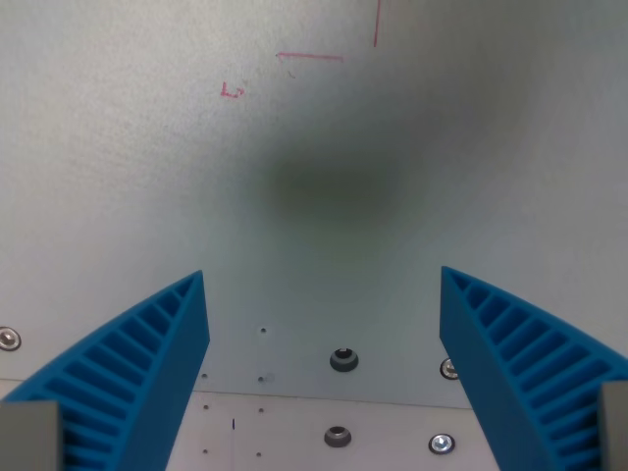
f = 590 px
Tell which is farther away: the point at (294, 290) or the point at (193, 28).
point at (294, 290)
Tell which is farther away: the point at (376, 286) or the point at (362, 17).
point at (376, 286)
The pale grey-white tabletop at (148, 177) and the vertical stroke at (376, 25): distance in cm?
14.6
